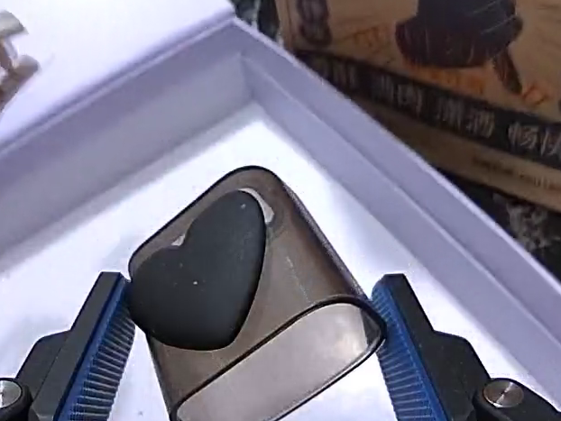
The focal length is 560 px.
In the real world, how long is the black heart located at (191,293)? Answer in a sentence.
Measured along its longest side, the black heart located at (191,293) is about 1.2 in.

